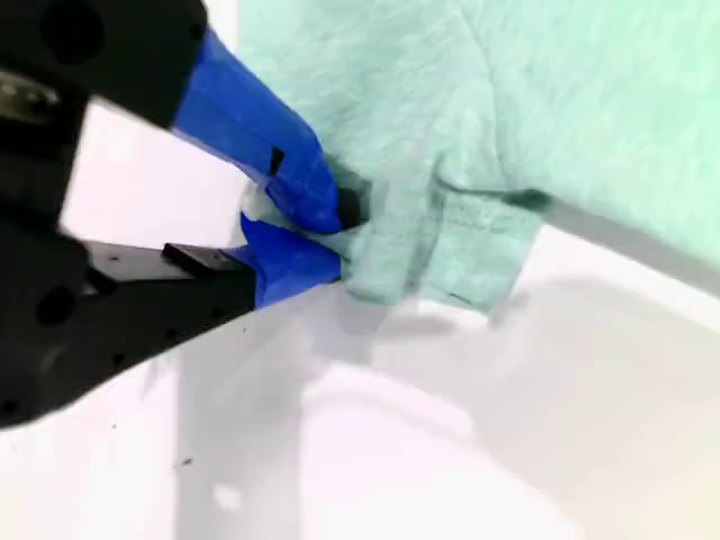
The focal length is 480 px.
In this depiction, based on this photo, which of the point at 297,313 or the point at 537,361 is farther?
the point at 297,313

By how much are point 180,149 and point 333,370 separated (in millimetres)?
120

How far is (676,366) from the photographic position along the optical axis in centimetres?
9.4

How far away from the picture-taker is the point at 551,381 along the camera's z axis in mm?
106

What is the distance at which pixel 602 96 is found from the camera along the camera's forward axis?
0.10m

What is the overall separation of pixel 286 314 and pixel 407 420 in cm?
5.4

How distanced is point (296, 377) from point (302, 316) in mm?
20

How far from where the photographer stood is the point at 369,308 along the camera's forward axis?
0.14 metres

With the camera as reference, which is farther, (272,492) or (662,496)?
(272,492)

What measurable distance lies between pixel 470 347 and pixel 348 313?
3.9 cm

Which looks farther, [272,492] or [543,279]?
[272,492]

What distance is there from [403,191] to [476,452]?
70mm

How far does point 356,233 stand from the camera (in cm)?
12.1

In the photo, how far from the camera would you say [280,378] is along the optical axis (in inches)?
6.02

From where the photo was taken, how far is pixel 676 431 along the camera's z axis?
0.306 feet

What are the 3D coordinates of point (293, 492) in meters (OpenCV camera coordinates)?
(-0.027, 0.075, 0.145)

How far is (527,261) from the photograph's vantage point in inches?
4.15

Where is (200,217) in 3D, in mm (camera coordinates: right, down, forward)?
(-69, -18, 183)

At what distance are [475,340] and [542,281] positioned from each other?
2.2 cm

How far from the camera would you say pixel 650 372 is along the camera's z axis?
96 mm

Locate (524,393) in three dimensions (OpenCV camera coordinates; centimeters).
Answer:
(3.1, 3.3, 11.0)
